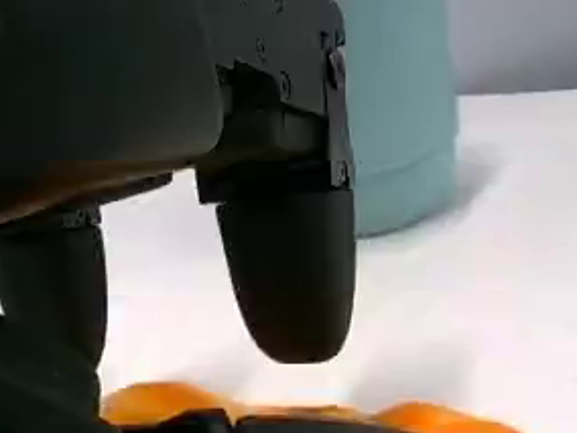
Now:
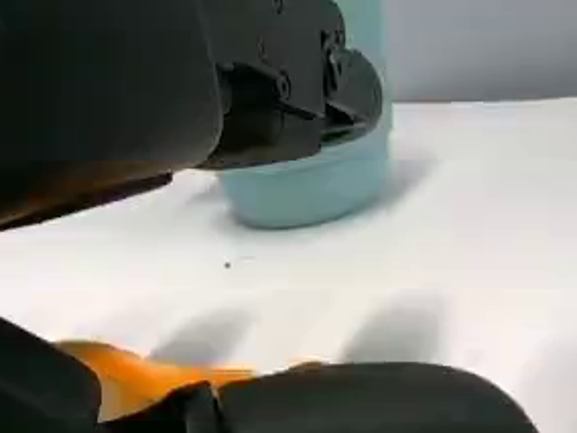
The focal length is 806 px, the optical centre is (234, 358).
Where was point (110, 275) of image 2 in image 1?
[171, 297]
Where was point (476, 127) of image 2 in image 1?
[541, 122]
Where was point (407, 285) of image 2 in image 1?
[491, 303]
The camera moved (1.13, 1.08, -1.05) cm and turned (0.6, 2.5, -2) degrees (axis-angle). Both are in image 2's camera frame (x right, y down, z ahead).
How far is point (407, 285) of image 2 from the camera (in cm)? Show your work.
In image 1: (491, 303)
Lens distortion: small
Without the rotation = (491, 303) rotated by (-0.6, -2.5, 2) degrees = (454, 320)
Shift in x = 454 - 407 = 47 px
Pixels from centre = 454 - 234 = 220 px
Depth = (focal length × move right - pixels from centre × move ahead) / shift = (806 × 1.13 - 220 × (-1.05)) / 47 = (910.78 - (-231)) / 47 = 1141.78 / 47 = 24.3 cm
